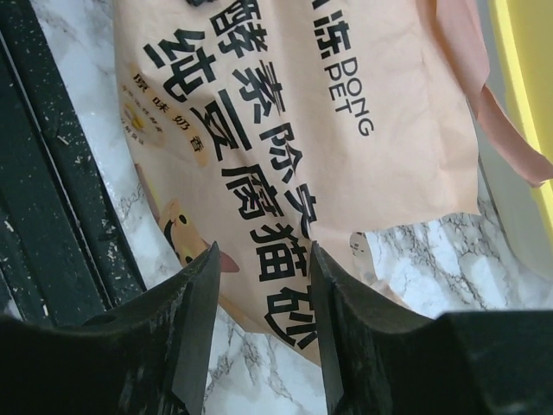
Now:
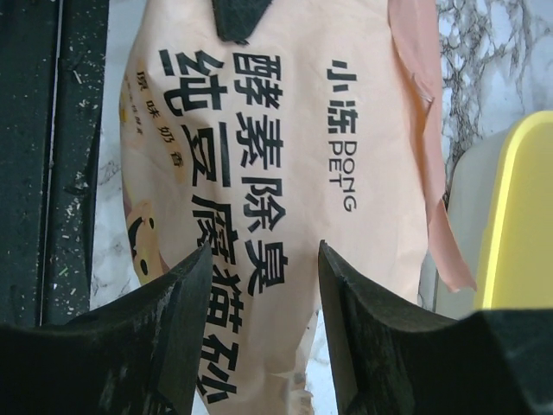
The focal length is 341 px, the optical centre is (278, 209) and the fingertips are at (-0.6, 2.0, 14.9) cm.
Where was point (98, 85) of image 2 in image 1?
[82, 138]
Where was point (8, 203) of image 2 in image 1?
[59, 270]
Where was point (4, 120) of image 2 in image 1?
[24, 204]
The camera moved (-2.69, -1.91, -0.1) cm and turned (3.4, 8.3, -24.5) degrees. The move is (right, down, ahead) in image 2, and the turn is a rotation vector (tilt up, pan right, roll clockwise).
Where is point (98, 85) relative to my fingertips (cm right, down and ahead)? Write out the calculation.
Match in image 1: (82, 138)
Lens distortion: small
Without the rotation = (82, 138) rotated by (-3.4, -8.3, 24.5) degrees = (64, 62)
Disparity in x = 64 − 98 = -34 px
Pixels from centre = 64 − 278 = -214 px
Depth = (focal length × move right − pixels from centre × move ahead) / disparity = (341 × (-2.69) − (-214) × (-0.1)) / (-34) = (-917.29 − 21.4) / (-34) = -938.69 / (-34) = 27.6 cm
Right of the camera ≈ -14.8 cm
Down from the camera ≈ -10.2 cm
Offset = (right, down, depth) − fingertips = (-14.8, -10.2, 27.6) − (-0.6, 2.0, 14.9) = (-14.2, -12.2, 12.7) cm
Is that point where the fingertips would close? no
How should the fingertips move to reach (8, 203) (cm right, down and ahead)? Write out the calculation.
Match in image 1: (59, 270)
Lens distortion: small
Without the rotation = (59, 270) rotated by (-3.4, -8.3, 24.5) degrees = (-30, 179)
Disparity in x = -30 − 8 = -38 px
Pixels from centre = -30 − 278 = -308 px
Depth = (focal length × move right − pixels from centre × move ahead) / disparity = (341 × (-2.69) − (-308) × (-0.1)) / (-38) = (-917.29 − 30.8) / (-38) = -948.09 / (-38) = 24.9 cm
Right of the camera ≈ -20.1 cm
Down from the camera ≈ -0.4 cm
Offset = (right, down, depth) − fingertips = (-20.1, -0.4, 24.9) − (-0.6, 2.0, 14.9) = (-19.5, -2.4, 10.0) cm
Is that point where the fingertips would close? no
